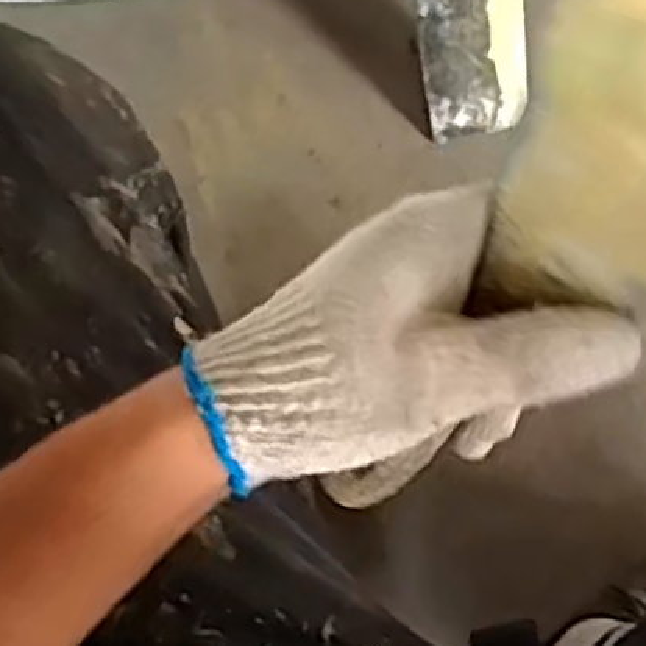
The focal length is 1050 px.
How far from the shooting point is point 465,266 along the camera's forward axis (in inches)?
12.35

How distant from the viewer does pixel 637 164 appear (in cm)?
28.5

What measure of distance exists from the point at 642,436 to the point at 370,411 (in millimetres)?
640

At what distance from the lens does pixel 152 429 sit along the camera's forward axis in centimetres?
31.9

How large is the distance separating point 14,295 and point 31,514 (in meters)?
0.169

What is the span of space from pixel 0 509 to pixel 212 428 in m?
0.074

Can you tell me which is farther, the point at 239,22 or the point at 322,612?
the point at 239,22

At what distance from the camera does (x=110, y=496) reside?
321 mm

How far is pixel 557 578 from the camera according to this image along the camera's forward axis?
0.916 metres

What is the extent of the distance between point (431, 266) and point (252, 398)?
0.213 ft

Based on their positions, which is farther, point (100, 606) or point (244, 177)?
point (244, 177)

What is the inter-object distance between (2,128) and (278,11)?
1.771 ft

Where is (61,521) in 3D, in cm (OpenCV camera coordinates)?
(-7.8, 5.9, 32.6)

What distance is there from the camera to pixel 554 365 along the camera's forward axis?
29.6 centimetres

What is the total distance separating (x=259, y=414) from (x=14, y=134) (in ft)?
0.806

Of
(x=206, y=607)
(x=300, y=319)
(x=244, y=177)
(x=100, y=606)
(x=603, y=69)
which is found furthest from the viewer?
(x=244, y=177)

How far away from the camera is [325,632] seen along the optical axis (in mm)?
475

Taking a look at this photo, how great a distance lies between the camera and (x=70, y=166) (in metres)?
0.497

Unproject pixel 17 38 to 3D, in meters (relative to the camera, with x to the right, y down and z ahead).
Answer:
(-0.147, -0.138, 0.510)

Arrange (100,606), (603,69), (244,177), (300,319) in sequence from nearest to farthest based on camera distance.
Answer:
(603,69)
(300,319)
(100,606)
(244,177)

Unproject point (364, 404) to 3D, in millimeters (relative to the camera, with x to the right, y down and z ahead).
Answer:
(12, 23, 302)

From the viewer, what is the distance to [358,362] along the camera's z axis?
302 mm

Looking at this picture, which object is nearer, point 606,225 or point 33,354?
point 606,225
